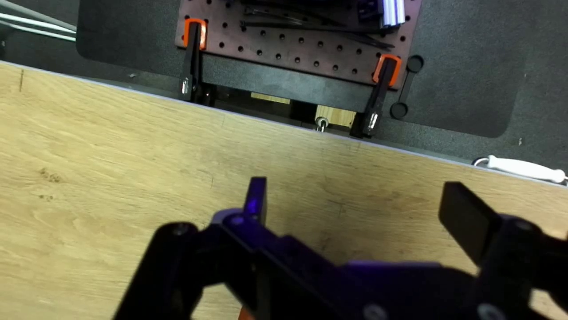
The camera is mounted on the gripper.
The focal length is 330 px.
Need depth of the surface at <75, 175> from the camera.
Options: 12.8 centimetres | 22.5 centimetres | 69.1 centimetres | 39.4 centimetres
39.4 centimetres
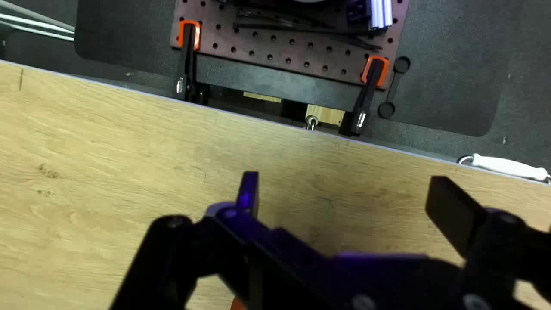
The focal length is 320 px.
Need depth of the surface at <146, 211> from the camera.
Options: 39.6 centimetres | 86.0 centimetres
39.6 centimetres
